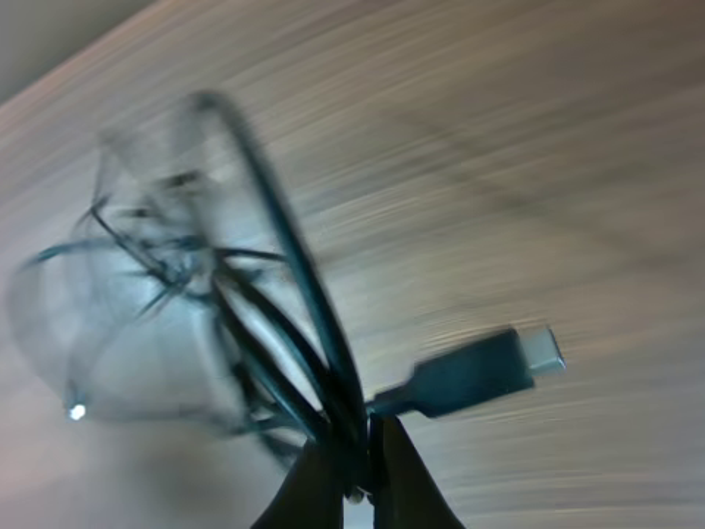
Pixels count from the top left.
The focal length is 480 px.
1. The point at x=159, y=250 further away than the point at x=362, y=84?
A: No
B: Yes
B
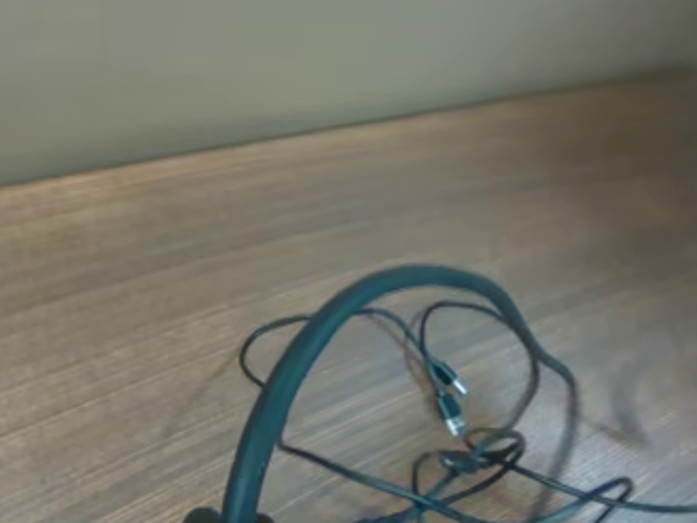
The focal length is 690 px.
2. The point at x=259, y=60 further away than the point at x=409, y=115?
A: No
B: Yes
A
